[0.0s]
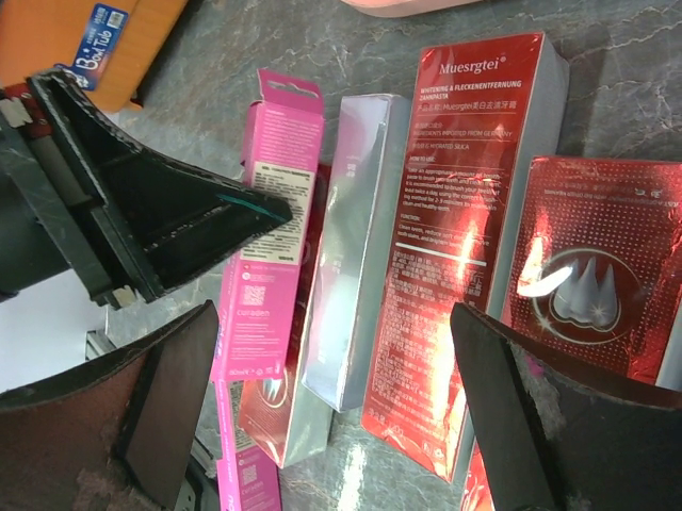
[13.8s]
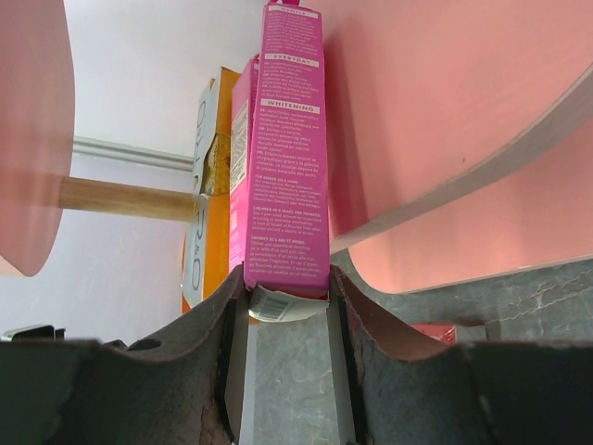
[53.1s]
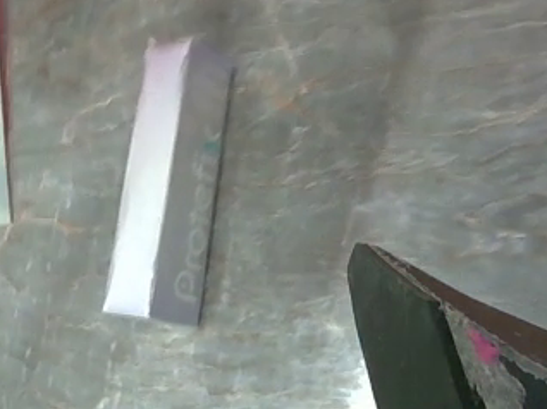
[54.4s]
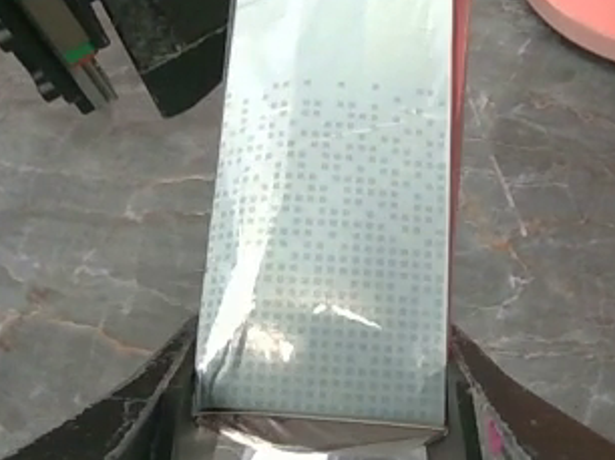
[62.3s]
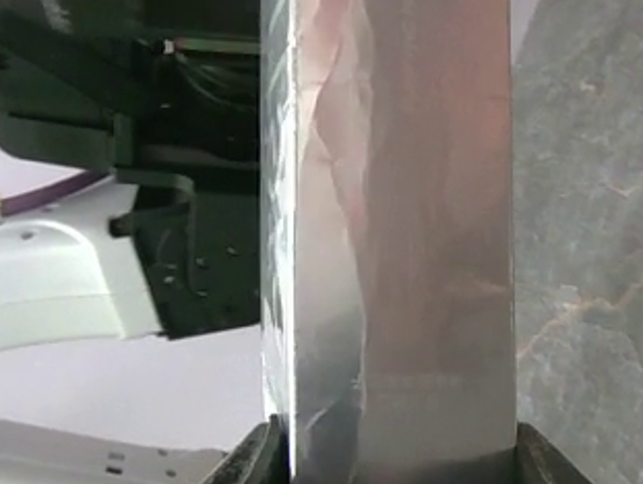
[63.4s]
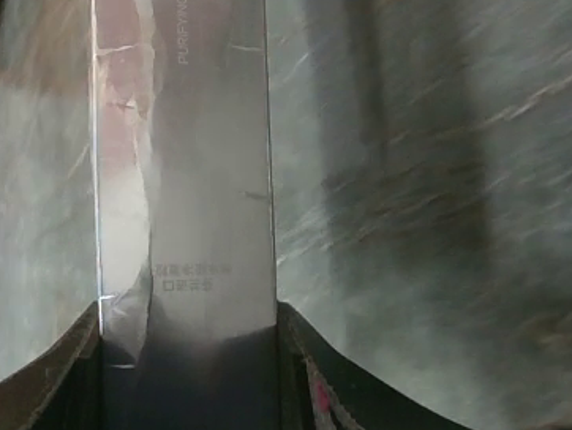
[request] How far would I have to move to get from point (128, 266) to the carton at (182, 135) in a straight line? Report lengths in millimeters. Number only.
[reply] 28
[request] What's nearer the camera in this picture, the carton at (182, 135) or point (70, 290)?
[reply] carton at (182, 135)
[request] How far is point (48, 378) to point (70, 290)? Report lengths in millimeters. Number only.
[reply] 289
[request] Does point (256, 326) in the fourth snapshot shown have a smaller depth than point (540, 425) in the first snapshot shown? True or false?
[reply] False
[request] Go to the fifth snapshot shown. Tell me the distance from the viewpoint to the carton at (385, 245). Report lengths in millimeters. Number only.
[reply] 120
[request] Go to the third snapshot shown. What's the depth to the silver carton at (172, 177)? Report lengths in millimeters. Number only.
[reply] 382
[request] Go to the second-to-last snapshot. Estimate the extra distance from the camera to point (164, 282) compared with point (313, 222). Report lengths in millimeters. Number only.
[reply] 217
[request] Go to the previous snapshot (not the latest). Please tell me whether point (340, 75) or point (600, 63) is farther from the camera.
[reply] point (600, 63)
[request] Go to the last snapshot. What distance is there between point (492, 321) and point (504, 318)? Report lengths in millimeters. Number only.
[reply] 3
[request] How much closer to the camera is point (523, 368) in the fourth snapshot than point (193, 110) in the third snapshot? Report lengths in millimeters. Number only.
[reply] 65
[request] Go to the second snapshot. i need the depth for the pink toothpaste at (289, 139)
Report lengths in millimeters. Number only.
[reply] 149
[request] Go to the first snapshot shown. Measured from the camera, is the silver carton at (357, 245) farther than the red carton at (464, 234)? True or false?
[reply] True
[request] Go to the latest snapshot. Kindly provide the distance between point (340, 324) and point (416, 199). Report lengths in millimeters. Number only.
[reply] 44
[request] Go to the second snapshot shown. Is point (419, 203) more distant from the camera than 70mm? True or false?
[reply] True
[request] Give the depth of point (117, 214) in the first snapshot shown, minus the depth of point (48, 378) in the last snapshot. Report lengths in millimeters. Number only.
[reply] 81
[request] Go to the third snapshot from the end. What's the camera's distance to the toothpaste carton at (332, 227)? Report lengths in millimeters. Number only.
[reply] 119
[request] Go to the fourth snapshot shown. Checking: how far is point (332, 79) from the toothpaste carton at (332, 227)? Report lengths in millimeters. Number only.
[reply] 26
